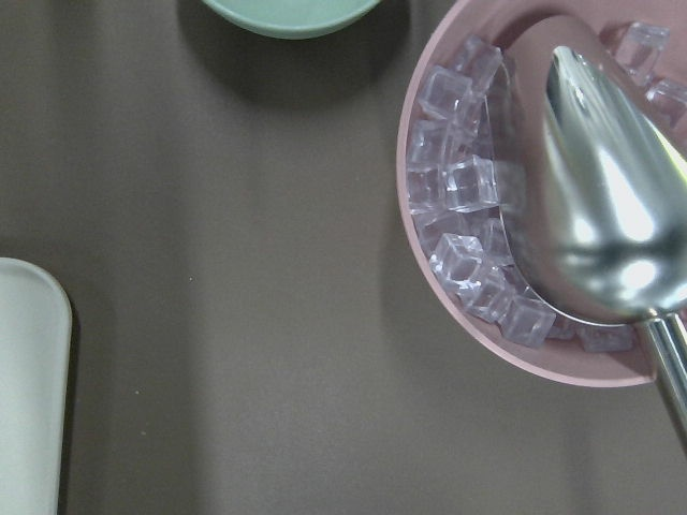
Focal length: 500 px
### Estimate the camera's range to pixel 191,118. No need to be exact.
29 centimetres

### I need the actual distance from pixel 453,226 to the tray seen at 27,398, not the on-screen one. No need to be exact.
26 centimetres

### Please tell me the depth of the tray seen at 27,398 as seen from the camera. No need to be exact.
29 centimetres

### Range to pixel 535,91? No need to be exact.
24 centimetres

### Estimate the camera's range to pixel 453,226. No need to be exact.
25 centimetres

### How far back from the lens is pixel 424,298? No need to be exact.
31 centimetres

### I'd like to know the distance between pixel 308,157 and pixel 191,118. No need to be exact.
7 centimetres

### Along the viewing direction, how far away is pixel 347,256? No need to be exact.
31 centimetres

